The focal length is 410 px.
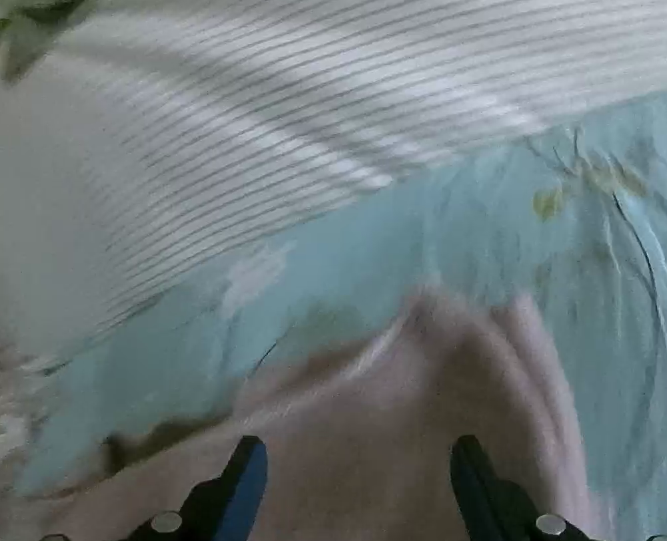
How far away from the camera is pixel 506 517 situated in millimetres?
68

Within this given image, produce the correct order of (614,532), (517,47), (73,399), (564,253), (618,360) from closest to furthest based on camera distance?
1. (614,532)
2. (618,360)
3. (564,253)
4. (517,47)
5. (73,399)

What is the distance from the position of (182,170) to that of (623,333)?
0.317 m

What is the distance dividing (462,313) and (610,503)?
8.9 centimetres

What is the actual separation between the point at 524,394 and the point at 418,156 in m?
0.213

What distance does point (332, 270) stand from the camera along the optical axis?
0.881 ft

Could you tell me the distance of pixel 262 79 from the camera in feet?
0.891

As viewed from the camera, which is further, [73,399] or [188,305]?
[73,399]

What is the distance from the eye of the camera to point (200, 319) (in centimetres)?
31.7

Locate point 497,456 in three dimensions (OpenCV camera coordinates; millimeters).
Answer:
(53, 58, 113)

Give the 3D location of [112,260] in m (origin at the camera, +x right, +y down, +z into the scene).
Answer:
(-0.224, -0.018, 0.373)

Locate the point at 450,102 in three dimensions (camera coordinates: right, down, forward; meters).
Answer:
(0.080, -0.122, 0.267)

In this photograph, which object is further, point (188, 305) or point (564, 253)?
point (188, 305)

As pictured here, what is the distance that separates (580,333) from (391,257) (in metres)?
0.126

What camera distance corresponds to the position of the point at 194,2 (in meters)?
0.244

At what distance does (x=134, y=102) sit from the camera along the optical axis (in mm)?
280

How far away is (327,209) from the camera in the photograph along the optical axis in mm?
319

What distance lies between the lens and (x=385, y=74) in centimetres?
26.4

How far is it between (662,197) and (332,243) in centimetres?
21.1

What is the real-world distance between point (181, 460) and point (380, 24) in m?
0.302

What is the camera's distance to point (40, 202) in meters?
0.334

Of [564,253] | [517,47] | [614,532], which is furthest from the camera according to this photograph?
[517,47]

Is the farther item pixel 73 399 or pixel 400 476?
pixel 73 399
